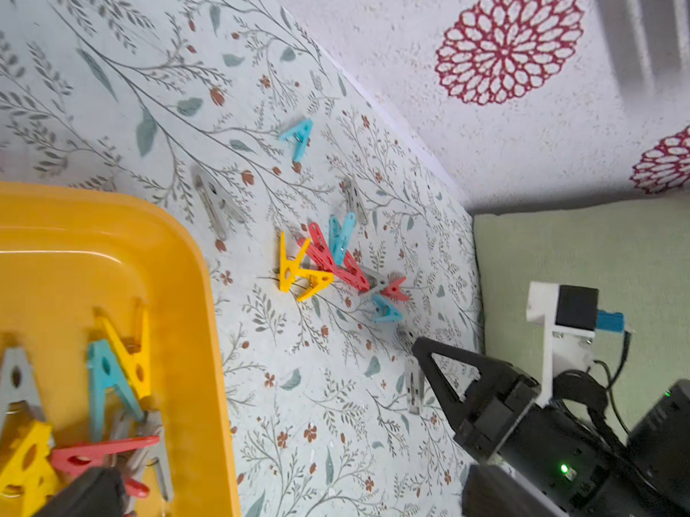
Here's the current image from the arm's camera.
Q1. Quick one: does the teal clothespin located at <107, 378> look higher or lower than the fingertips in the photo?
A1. higher

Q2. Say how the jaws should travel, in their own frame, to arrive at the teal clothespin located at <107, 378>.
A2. left 119 millimetres, then down 73 millimetres, then forward 119 millimetres

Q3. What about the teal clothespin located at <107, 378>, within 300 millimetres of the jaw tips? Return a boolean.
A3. true

